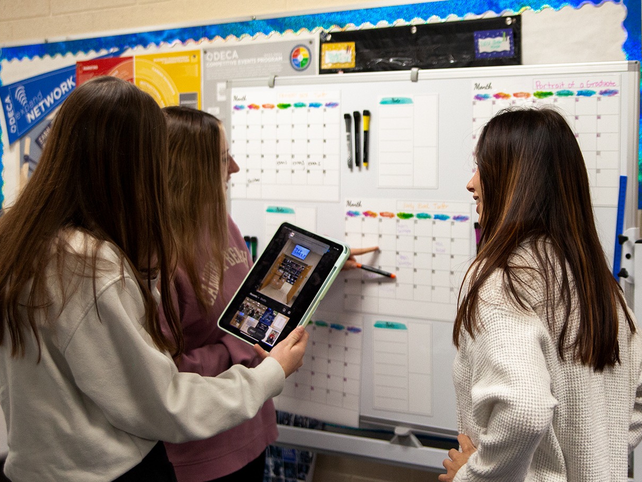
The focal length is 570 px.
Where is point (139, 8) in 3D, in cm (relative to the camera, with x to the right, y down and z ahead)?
(-64, -82, 203)

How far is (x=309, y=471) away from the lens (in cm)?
174

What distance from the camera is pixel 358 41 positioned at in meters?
1.68

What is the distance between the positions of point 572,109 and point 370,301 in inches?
27.3

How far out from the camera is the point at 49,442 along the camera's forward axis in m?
0.83

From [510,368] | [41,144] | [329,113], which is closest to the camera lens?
[510,368]

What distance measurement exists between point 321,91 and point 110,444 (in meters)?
1.07

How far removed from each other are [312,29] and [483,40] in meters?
0.52

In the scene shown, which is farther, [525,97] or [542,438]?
[525,97]

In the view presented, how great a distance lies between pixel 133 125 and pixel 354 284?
0.83 meters

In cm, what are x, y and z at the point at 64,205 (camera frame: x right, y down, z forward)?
(-37, -5, 83)

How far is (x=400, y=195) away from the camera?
1.51 meters

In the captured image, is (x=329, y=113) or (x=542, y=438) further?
(x=329, y=113)

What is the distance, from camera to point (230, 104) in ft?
5.69

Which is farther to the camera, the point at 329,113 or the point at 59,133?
the point at 329,113

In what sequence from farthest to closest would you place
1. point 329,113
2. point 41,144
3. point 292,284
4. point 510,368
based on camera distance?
1. point 41,144
2. point 329,113
3. point 292,284
4. point 510,368

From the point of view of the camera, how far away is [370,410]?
5.04 ft

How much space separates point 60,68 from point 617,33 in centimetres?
183

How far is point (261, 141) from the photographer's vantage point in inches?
65.0

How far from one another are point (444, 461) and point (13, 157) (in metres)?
1.96

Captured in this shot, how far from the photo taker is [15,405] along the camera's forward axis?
83cm

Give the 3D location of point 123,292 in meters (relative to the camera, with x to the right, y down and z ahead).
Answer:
(-0.28, 0.07, 0.83)

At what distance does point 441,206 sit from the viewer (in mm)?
1478
